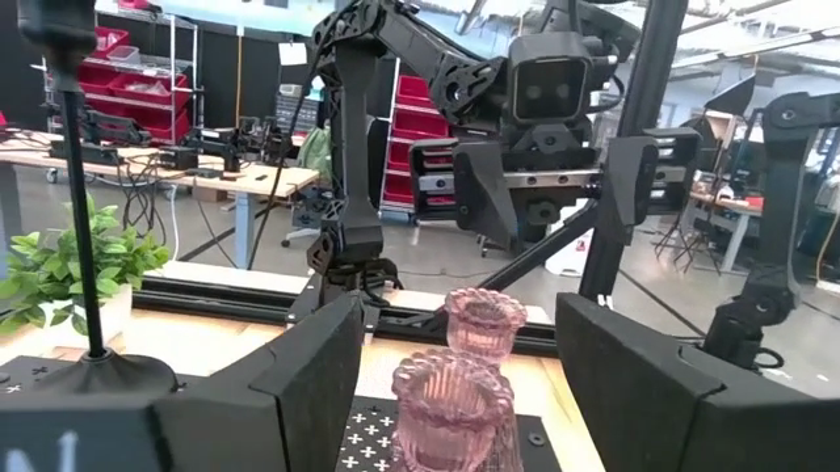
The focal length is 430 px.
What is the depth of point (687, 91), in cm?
428.4
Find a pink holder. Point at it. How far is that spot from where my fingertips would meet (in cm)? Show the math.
Where the fingertips would meet: pixel (462, 314), depth ≈ 11.0 cm
Pink holder: pixel (453, 392), depth ≈ 13.1 cm
Forward = object depth − fingertip depth = 13.1 − 11.0 = 2.1 cm
Right of the fingertips ≈ -0.1 cm
Down from the fingertips ≈ 2.8 cm
Total distance = √(forward² + right² + down²) = √(2.1² + (-0.1)² + 2.8²) = 3.5 cm
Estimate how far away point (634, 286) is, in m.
3.499
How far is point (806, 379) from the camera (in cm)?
239.7
